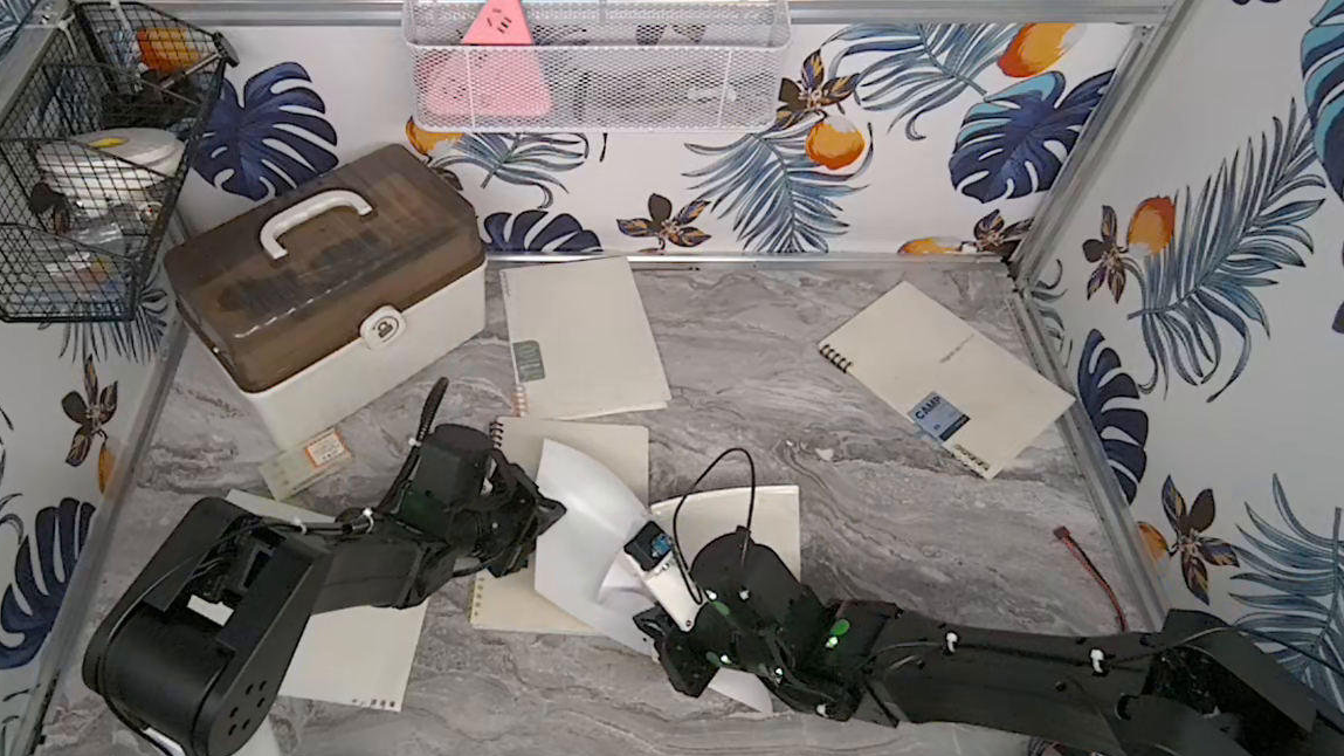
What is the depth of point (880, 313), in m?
1.181
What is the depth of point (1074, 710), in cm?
48.9
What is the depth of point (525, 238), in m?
1.260
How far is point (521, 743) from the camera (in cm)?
83.7
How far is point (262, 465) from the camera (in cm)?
101.7
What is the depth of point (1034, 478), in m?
1.021
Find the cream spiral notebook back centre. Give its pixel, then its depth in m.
(579, 343), 1.141 m
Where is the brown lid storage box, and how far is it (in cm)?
(319, 294), 91.9 cm
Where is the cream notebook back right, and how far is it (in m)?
(960, 387), 1.105 m
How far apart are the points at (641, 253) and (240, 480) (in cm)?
63.1
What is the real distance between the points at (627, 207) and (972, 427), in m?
0.528
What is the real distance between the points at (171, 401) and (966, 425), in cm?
98.1
